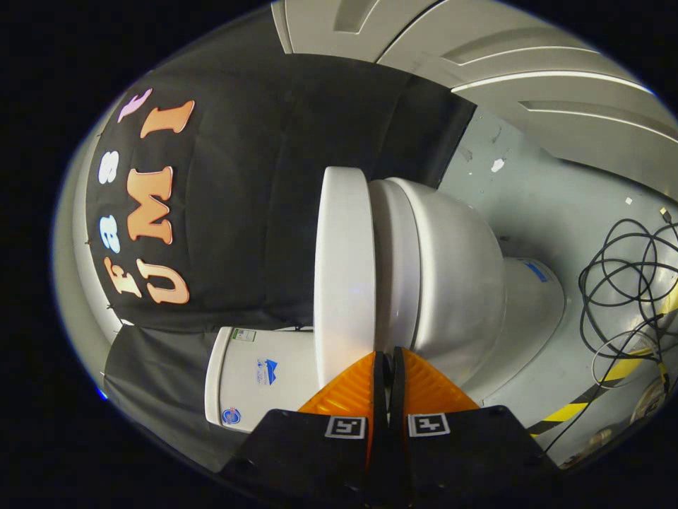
3D distance between the tank seen at (258, 378) and point (345, 99) (inches) = 50.6
point (270, 354) z-depth (inches) = 23.8
farther object (the tank seen at (258, 378) | point (436, 125)) = point (436, 125)
farther item, point (422, 132) vs point (372, 93) = point (422, 132)
depth gap point (218, 221) vs point (345, 99) (inches) = 11.1
